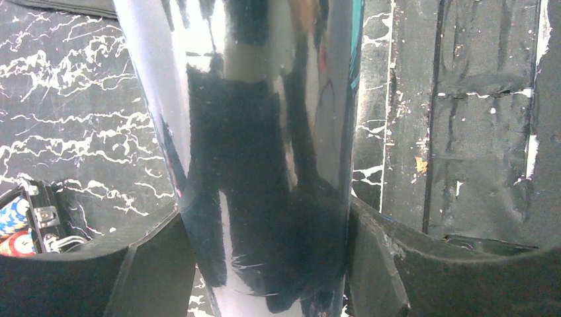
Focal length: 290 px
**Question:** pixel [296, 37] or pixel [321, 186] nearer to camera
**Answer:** Going with pixel [296, 37].

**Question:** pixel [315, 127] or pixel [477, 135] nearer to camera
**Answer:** Going with pixel [315, 127].

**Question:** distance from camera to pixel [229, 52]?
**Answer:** The depth is 6.2 centimetres.

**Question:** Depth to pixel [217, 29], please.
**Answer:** Looks like 6.0 centimetres.

